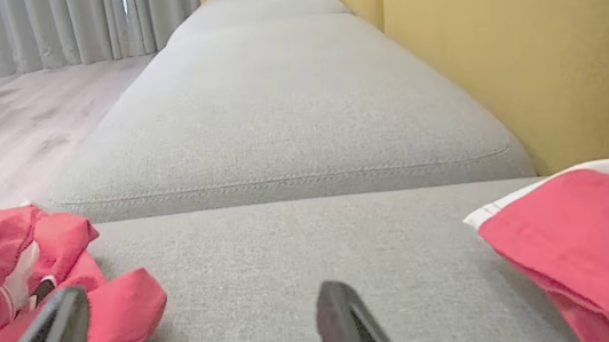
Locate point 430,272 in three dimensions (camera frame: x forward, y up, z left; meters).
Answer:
(0.325, -0.057, -0.069)

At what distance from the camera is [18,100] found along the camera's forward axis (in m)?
2.82

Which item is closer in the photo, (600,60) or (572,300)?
(572,300)

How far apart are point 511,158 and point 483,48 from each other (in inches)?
10.37

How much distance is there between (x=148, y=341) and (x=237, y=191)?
33.8cm

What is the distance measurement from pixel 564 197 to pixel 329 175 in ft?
1.05

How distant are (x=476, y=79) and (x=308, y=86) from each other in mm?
245

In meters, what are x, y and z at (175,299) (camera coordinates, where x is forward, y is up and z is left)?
(0.305, -0.071, 0.072)

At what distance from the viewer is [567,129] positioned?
644mm

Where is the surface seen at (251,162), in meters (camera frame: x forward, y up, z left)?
(0.622, 0.009, 0.059)

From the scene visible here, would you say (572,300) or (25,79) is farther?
(25,79)

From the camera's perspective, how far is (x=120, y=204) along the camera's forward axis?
23.42 inches

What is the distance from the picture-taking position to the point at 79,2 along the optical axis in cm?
354.0

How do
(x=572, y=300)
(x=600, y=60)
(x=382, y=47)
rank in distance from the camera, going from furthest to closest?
(x=382, y=47), (x=600, y=60), (x=572, y=300)

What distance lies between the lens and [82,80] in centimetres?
308.3

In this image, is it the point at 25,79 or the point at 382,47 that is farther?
the point at 25,79

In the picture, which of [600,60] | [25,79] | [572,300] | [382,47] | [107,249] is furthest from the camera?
[25,79]

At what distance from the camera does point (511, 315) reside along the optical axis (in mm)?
287

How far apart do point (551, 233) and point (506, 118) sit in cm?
51.6

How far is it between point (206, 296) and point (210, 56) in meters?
0.87

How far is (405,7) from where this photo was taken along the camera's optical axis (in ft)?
4.39

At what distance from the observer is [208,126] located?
0.70 metres

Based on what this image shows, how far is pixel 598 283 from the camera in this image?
0.773 feet
